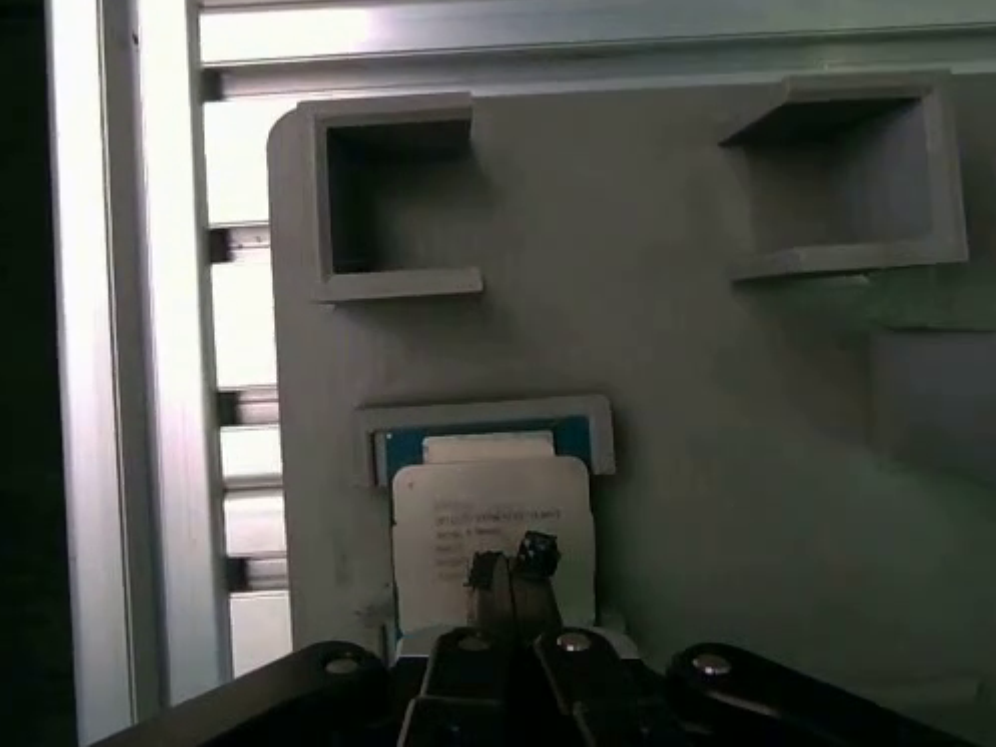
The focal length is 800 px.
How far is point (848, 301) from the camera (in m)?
0.190
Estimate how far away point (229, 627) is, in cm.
19.2
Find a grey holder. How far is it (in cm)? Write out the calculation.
Location: (850, 165)
Endpoints: (747, 182), (957, 165)
Apparent size = √((957 - 747)² + (182 - 165)²) = 211 px
True size ≈ 4.7 cm
Depth = focal length · true size / apparent size = 800 · 4.7 / 211 = 17.8 cm
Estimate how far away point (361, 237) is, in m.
0.184
